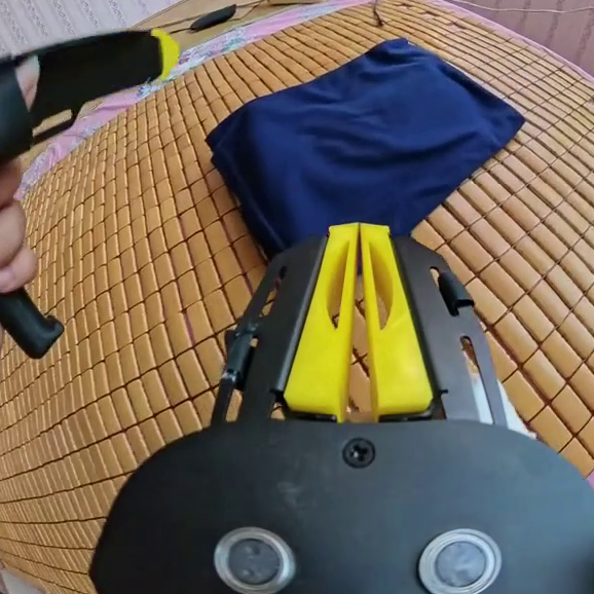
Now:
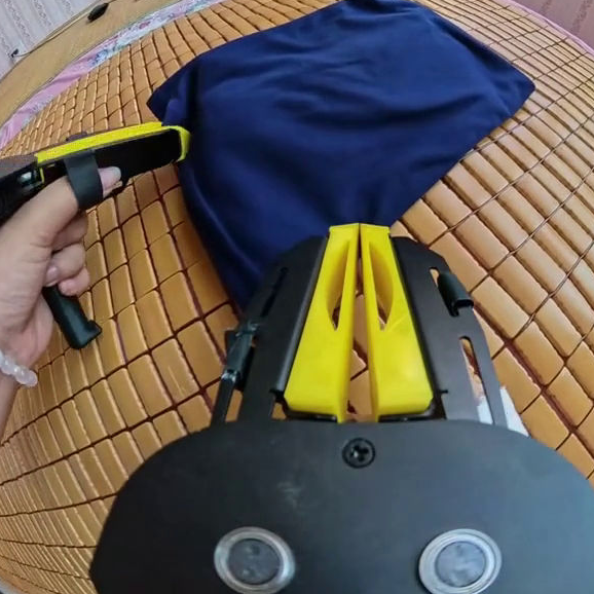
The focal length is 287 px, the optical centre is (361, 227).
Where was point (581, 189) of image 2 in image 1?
[562, 208]
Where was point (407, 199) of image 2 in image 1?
[413, 220]
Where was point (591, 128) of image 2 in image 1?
[577, 152]
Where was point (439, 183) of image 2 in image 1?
[439, 207]
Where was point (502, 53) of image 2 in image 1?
[500, 89]
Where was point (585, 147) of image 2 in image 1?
[569, 170]
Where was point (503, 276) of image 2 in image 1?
[488, 279]
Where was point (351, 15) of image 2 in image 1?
[370, 69]
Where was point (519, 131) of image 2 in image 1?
[509, 160]
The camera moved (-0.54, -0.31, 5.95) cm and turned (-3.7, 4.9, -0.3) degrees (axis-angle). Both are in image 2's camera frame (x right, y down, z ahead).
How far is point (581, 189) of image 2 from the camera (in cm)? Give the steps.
Same point in image 1: (562, 208)
Lens distortion: too large to triangulate
Depth: about 19.2 cm
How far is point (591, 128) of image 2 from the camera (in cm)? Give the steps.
Same point in image 1: (577, 152)
Lens distortion: too large to triangulate
Depth: about 22.7 cm
